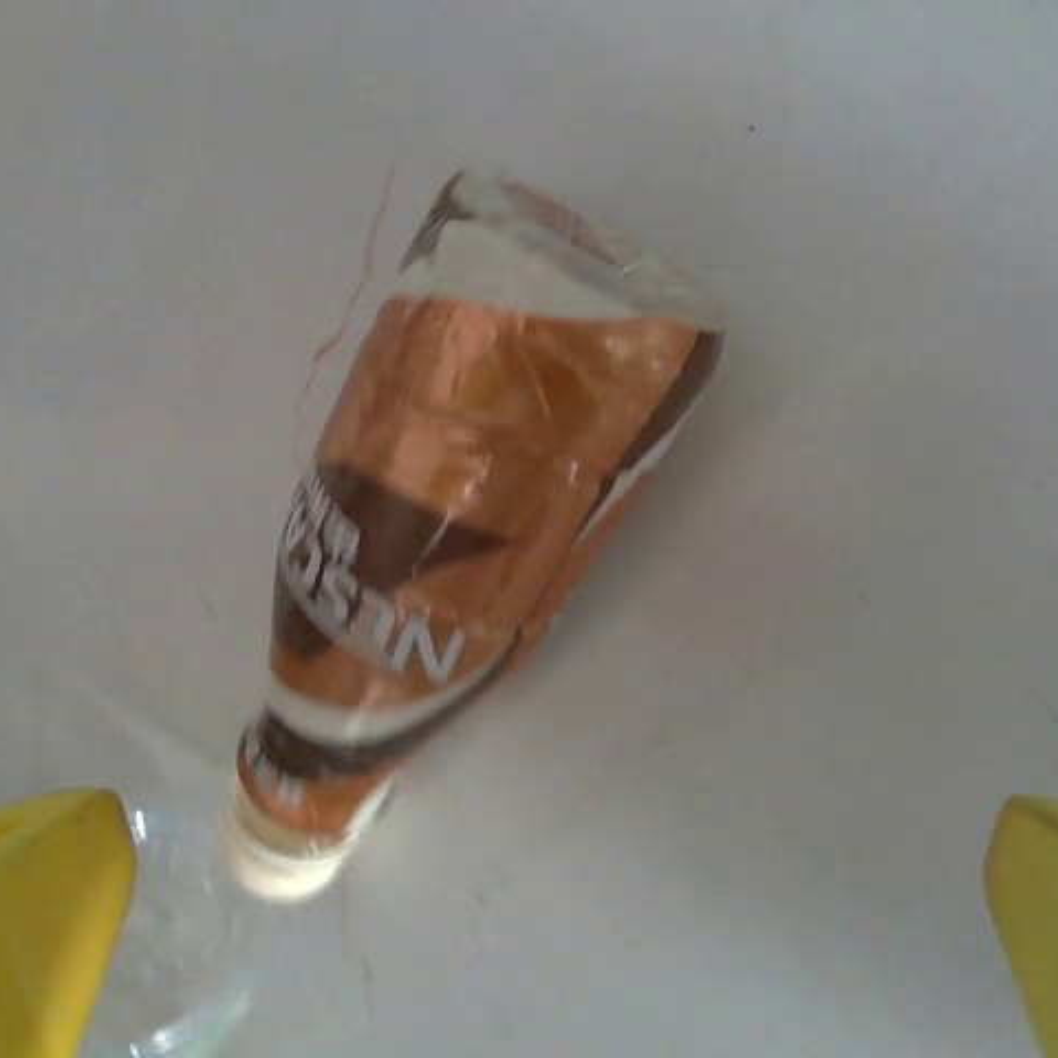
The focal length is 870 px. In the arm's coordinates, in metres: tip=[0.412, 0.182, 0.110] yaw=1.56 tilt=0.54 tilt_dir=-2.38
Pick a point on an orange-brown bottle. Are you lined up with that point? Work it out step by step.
Orange-brown bottle: pixel (536, 358)
Where the gripper would land: (735, 653)
Gap right in the picture ~ -0.018 m
Gap up in the picture ~ 0.055 m
Picture right, in the arm's axes = (cos(yaw), sin(yaw)) = (cos(1.56), sin(1.56)) = (0.011, 1.000)
Picture up, in the arm's axes = (-sin(yaw), cos(yaw)) = (-1.000, 0.011)
Move = gap right * picture right + gap up * picture up = -0.018 * (0.011, 1.000) + 0.055 * (-1.000, 0.011) = (-0.055, -0.017) m
Target = tip + move = (0.412, 0.182) + (-0.055, -0.017) = (0.357, 0.165) m
Length of the move = sqrt((-0.055)**2 + (-0.017)**2) = 0.058 m
Lined up (within 0.02 m)? 0.058 >= 0.02, so no
